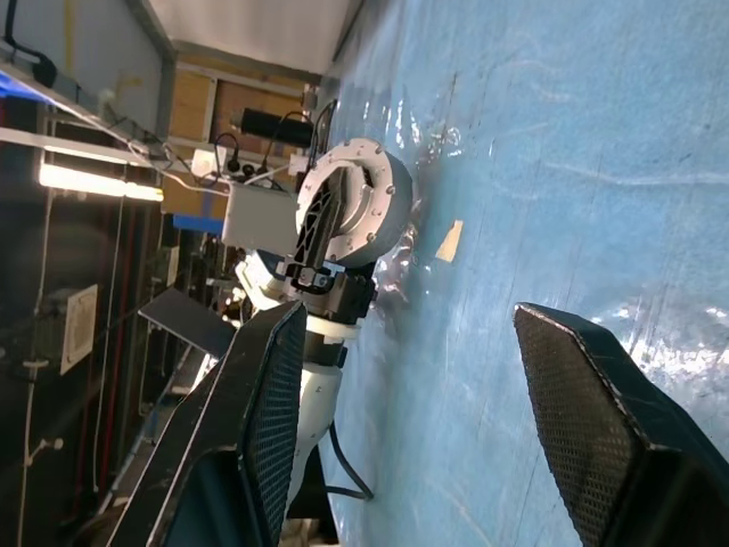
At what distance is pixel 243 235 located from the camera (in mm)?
849

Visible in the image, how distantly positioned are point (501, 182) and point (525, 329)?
0.129 meters

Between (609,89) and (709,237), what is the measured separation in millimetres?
69

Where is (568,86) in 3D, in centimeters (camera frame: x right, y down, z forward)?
(8.3, -7.5, 17.8)

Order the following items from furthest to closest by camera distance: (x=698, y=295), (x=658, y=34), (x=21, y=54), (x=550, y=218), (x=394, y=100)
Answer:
(x=21, y=54), (x=394, y=100), (x=550, y=218), (x=658, y=34), (x=698, y=295)

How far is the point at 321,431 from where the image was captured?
328 mm

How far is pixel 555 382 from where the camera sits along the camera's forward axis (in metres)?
0.085

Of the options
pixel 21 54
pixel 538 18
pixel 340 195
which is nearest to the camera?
pixel 538 18

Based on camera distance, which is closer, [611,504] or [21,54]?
[611,504]

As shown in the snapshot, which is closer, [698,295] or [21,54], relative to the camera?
[698,295]

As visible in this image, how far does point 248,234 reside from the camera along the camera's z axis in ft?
2.789

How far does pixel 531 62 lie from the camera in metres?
0.207

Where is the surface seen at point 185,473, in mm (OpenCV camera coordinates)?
(-23, 26, 58)

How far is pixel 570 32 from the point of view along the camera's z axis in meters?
0.183

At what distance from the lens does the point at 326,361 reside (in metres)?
0.315

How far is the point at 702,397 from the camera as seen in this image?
110 mm

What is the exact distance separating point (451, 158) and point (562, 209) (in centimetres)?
11.6

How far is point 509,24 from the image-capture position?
23.2 centimetres

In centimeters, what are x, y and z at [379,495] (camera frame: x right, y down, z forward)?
(1.4, 15.1, 30.9)

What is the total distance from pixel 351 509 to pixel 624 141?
33.7cm

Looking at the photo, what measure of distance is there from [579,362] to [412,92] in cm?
33.9

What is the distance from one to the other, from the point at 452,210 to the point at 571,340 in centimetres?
19.0

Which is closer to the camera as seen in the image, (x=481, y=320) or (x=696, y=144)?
(x=696, y=144)
